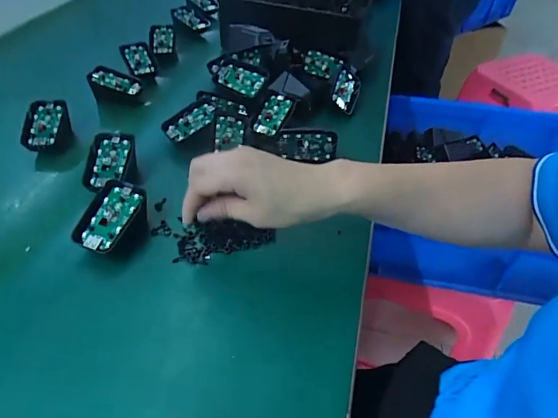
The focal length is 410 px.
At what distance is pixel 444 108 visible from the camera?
829mm

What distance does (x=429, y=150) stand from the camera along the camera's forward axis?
0.816 meters

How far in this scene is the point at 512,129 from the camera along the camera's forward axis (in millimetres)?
819

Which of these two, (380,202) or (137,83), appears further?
(137,83)

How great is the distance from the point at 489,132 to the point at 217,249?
0.683 metres

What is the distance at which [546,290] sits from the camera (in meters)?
0.628

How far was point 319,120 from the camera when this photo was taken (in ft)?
1.789

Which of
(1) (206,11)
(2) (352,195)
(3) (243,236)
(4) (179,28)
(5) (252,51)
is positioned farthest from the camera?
(1) (206,11)

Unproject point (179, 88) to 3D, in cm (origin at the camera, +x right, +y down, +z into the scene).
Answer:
(-16.0, -19.3, 65.2)

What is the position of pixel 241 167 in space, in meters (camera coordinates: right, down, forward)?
(-0.028, -0.032, 0.308)

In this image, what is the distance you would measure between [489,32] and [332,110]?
1.715 meters

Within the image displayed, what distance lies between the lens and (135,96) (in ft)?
1.817

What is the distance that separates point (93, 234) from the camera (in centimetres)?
36.0

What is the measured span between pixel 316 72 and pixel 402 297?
0.421 m

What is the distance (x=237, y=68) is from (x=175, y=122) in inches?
4.26

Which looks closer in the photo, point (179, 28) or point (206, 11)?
point (179, 28)

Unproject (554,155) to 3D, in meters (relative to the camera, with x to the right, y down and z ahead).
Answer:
(0.219, -0.042, 0.322)

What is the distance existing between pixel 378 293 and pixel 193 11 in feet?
2.013

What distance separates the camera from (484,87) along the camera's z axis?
1.192 metres

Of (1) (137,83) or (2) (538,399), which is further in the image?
(1) (137,83)

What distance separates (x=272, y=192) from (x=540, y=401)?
19.6cm

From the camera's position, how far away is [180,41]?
71.7 cm

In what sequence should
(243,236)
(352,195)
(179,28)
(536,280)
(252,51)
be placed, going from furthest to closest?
1. (179,28)
2. (536,280)
3. (252,51)
4. (243,236)
5. (352,195)
